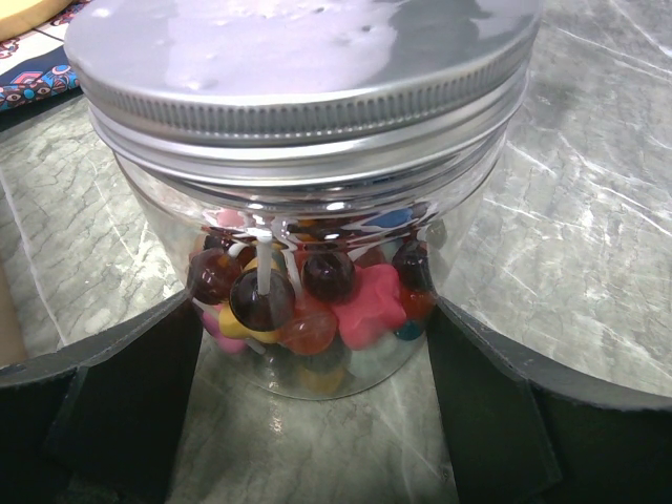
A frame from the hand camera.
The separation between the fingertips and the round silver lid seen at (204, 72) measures 4 in.
